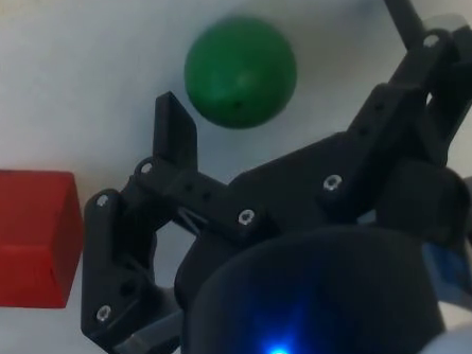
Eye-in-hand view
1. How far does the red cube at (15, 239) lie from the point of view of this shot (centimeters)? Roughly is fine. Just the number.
29
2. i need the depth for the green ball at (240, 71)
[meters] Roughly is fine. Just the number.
0.23
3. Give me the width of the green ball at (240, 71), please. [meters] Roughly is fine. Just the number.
0.04
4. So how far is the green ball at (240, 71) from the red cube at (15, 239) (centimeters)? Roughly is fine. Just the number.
13
